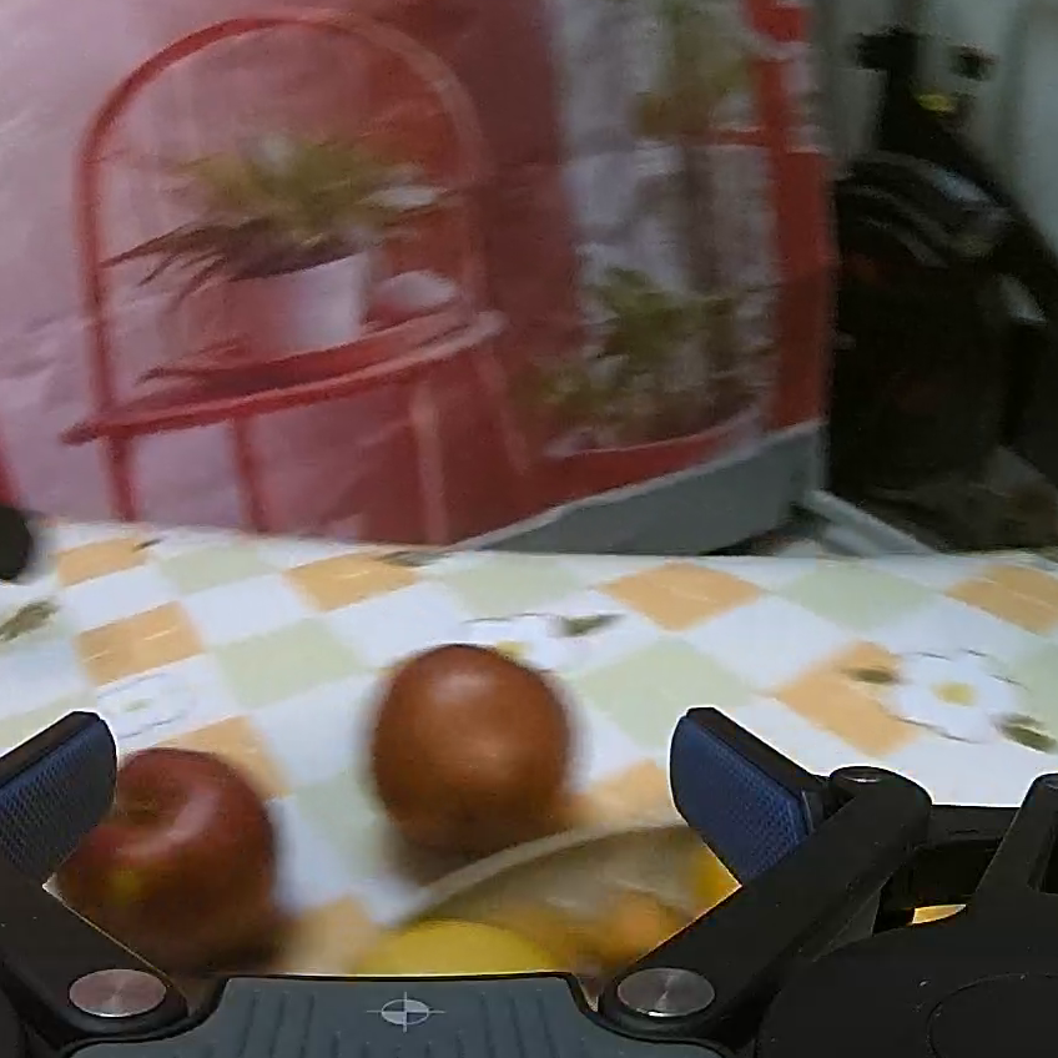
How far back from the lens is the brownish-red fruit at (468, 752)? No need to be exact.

25 centimeters

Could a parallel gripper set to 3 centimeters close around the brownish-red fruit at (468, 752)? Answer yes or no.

no

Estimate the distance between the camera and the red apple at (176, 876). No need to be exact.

22 centimeters

